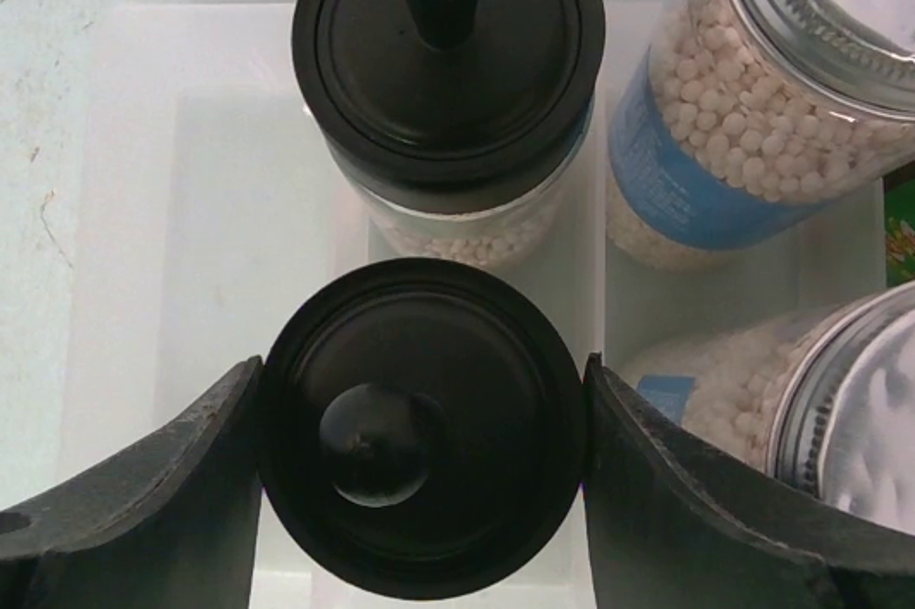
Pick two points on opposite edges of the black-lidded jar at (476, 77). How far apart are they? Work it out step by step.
Real size ≈ 6.0 cm
Opposite edges: (292, 42), (591, 99)
Apparent size = √((591 - 292)² + (99 - 42)²) = 304 px
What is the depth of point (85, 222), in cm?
26.4
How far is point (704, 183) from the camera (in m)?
0.160
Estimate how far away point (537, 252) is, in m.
0.236
